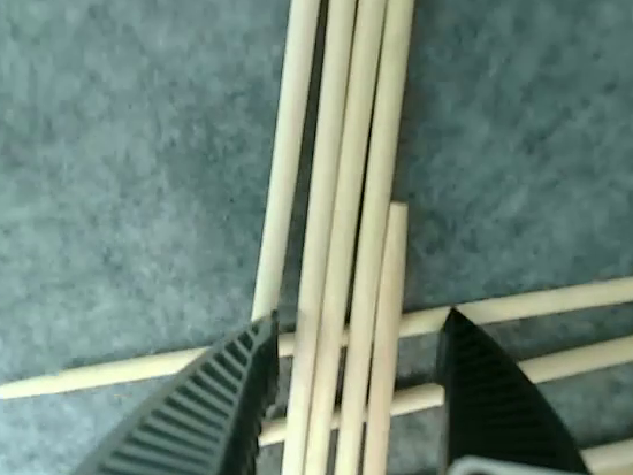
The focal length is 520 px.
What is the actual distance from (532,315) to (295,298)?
0.057 m

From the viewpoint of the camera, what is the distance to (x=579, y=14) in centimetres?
10.4

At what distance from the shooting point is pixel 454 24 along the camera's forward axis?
0.348 ft

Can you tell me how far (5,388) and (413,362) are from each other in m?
0.105

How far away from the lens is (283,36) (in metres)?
0.109

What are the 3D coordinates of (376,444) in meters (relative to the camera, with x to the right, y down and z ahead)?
(0.015, 0.050, 0.125)

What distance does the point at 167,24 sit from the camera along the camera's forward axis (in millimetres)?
110

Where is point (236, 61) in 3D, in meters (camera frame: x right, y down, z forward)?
(-0.017, -0.037, 0.111)

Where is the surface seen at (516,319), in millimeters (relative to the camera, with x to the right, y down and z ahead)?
(48, 19, 122)

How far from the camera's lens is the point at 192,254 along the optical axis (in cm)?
12.3

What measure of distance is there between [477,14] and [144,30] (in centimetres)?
6.8

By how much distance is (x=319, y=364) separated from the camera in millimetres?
121

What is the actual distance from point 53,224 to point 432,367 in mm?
96

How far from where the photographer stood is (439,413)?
12.9 cm

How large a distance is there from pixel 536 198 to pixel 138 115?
8.9 cm

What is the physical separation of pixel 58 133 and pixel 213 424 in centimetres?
7.3

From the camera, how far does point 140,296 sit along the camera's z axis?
12.7 centimetres

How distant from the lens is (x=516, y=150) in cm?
11.2
